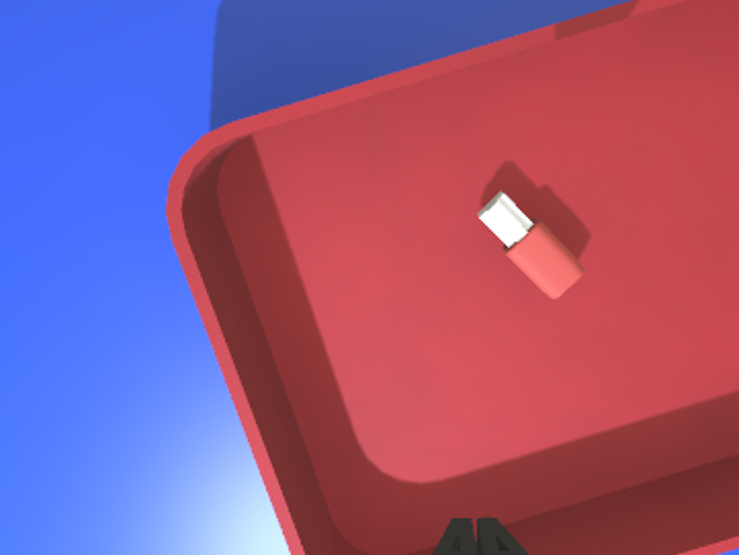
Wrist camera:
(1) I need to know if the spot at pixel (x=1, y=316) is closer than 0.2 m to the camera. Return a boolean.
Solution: false
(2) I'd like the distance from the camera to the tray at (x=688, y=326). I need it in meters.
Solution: 0.250 m
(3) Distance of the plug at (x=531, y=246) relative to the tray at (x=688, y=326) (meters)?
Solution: 0.071 m
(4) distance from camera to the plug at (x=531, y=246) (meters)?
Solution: 0.231 m
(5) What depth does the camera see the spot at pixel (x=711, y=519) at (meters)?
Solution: 0.237 m
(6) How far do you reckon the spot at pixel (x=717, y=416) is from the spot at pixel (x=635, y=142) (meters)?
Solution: 0.110 m
